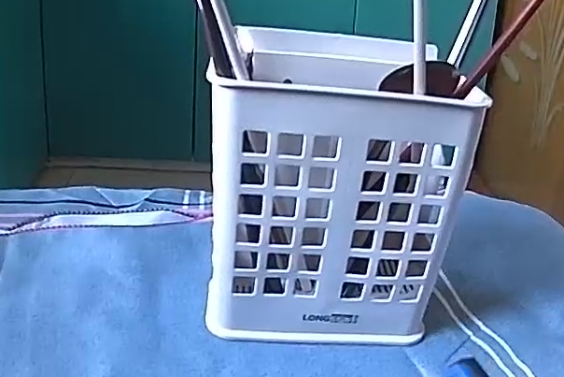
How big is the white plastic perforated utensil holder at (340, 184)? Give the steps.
Physical size ≈ 18.4 cm
Edge pixels: (332, 341), (352, 36)
Size in the image = √((352 − 332)² + (341 − 36)²) = 306 px
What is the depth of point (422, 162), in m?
0.282
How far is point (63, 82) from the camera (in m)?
1.558
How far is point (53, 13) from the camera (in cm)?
146.5
